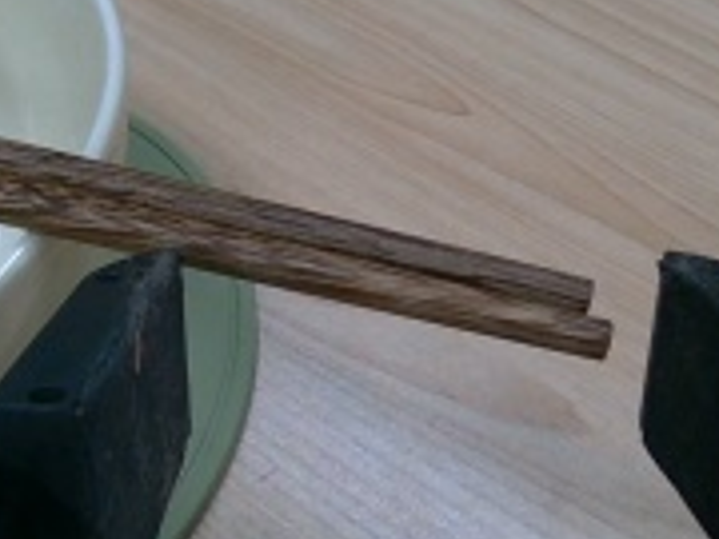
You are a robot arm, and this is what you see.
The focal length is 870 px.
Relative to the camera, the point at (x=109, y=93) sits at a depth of 0.120m.
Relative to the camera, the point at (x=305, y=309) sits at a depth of 0.186m.
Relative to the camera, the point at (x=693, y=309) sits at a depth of 0.081m.
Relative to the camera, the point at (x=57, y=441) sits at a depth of 0.062m.
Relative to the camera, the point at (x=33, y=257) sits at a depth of 0.097m.
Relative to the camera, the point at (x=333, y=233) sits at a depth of 0.092m.
